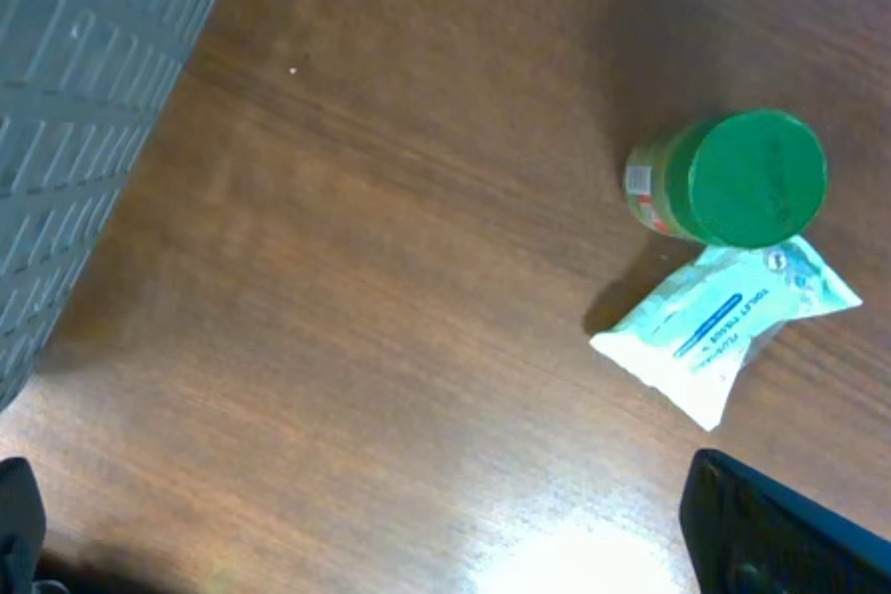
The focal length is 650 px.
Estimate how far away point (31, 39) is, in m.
0.18
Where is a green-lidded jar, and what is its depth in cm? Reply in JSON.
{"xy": [723, 181], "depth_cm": 30.4}
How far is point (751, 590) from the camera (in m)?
0.08
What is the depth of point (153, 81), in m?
0.32
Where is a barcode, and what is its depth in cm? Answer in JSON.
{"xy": [639, 171], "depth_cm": 35.9}
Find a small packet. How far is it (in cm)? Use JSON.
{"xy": [719, 308], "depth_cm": 35.7}
